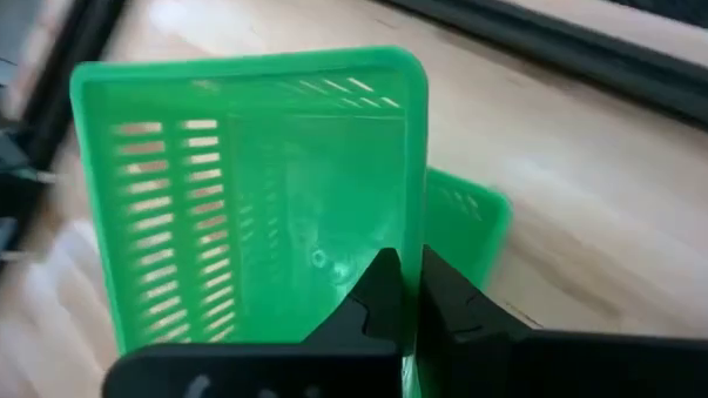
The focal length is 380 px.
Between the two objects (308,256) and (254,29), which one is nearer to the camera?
(308,256)

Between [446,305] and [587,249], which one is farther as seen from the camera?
[587,249]

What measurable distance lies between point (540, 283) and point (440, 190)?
7.8 cm

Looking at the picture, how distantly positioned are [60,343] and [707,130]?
1.890ft

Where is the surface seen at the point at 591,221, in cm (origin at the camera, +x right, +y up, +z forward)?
(13.1, -1.2, 20.7)

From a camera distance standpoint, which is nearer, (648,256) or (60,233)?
(648,256)

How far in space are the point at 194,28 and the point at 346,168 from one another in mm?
325

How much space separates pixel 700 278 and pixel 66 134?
619mm

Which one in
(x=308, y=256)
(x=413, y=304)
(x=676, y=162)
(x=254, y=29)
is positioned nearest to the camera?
(x=413, y=304)

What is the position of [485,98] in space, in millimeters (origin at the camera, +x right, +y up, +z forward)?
(85, 65, 243)

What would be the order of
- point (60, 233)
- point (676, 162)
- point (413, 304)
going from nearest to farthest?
point (413, 304)
point (676, 162)
point (60, 233)

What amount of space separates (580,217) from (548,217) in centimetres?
1.6

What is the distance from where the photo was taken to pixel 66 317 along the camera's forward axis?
41.1 centimetres

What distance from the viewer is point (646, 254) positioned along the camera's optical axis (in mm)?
194

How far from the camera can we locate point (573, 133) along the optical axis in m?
0.217

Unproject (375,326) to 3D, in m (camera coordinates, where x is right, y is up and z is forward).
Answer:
(0.003, -0.021, 0.061)

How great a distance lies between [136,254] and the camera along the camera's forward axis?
5.43 inches

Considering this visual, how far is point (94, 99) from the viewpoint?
0.121 m

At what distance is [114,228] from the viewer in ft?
0.430

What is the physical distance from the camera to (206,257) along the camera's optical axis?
0.160 meters

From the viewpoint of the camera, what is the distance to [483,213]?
0.224 meters

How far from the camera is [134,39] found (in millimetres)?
433

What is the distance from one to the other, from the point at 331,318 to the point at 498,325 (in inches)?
1.09
